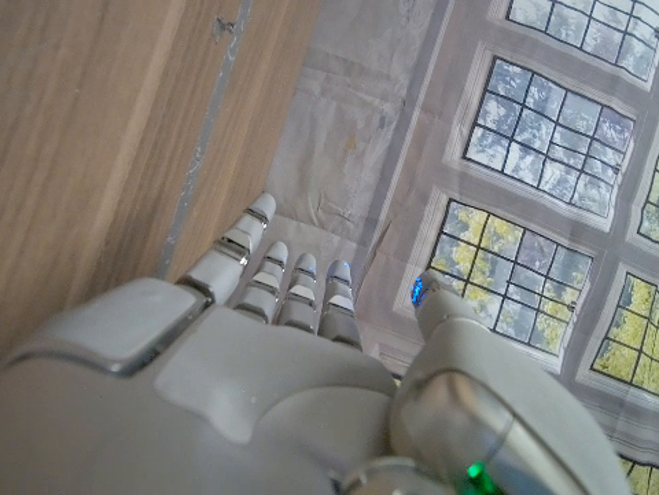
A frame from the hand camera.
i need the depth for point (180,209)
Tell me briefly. Roughly 234 mm.
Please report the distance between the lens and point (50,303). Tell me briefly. 134 mm.
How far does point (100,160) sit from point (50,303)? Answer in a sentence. I get 65 mm.
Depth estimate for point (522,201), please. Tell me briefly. Approximately 519 mm.
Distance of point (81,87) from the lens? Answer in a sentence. Point (81,87) sits about 121 mm away.
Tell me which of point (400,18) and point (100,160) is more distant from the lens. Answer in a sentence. The more distant is point (400,18).
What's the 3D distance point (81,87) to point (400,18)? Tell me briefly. Approximately 549 mm.
